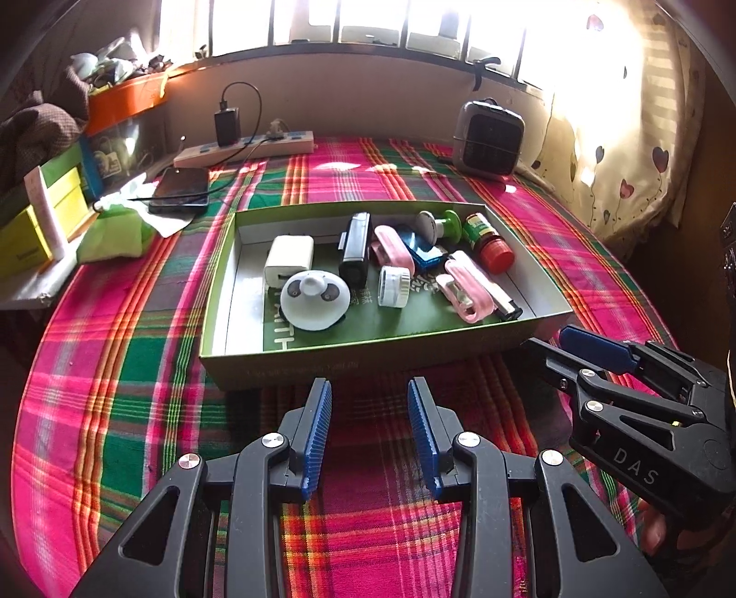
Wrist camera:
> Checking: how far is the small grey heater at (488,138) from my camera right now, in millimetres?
The small grey heater at (488,138) has a depth from the camera of 368 mm.
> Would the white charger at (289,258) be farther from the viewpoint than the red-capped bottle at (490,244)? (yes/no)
no
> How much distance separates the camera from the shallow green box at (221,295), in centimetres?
The shallow green box at (221,295) sits 16.8 cm from the camera.
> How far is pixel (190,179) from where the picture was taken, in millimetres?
Pixel (190,179) lies at roughly 302 mm from the camera.
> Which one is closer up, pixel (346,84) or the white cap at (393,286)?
When pixel (346,84) and the white cap at (393,286) are compared by distance to the camera, the closer is the white cap at (393,286).
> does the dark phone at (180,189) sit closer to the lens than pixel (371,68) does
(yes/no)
yes
